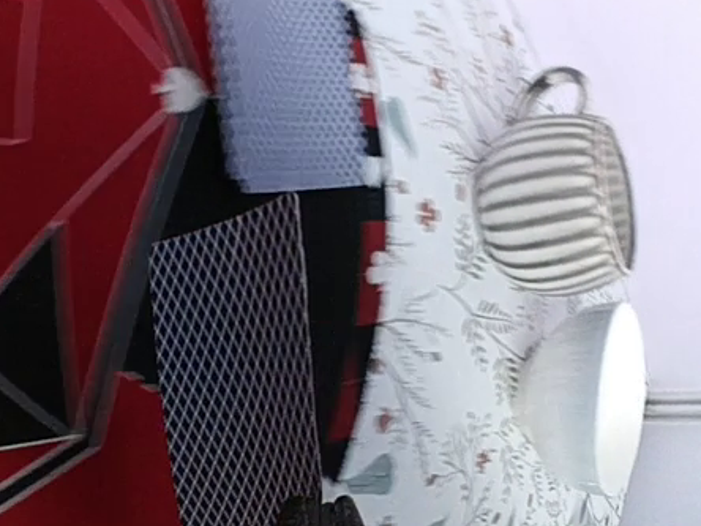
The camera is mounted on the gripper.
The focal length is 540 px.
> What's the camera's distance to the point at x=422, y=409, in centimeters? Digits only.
24.5
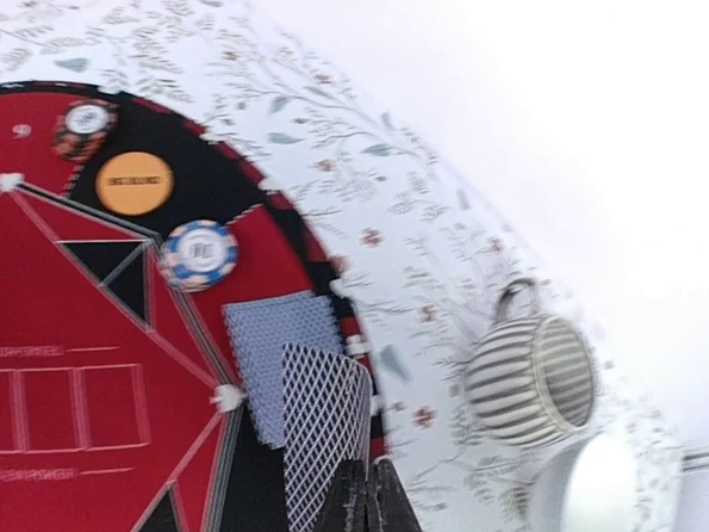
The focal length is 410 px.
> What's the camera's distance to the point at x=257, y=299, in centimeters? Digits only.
25.1
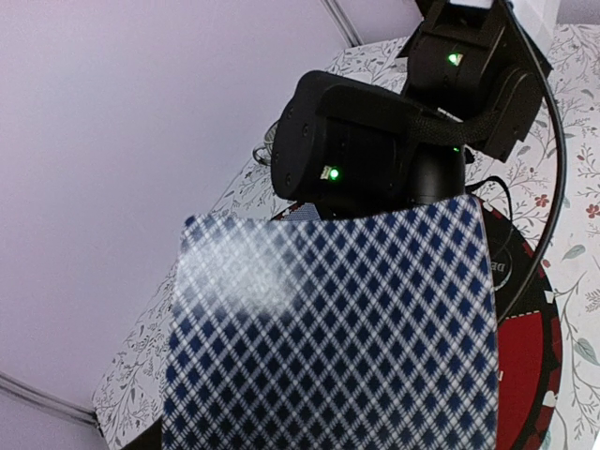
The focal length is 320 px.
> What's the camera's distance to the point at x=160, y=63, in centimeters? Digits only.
53.3
